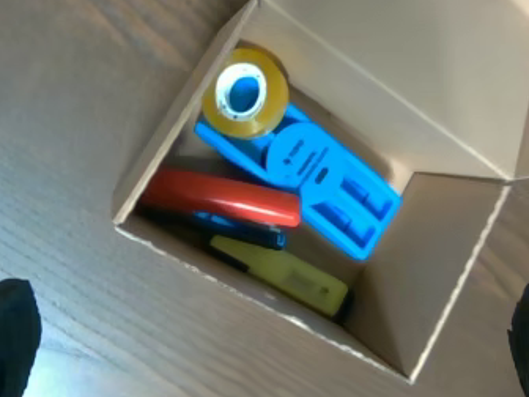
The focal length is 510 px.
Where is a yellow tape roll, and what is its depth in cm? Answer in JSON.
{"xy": [244, 101], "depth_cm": 32.0}
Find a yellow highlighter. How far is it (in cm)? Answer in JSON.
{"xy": [315, 287], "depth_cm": 35.6}
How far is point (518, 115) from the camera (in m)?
0.32
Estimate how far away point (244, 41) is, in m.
0.33
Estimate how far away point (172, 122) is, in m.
0.27
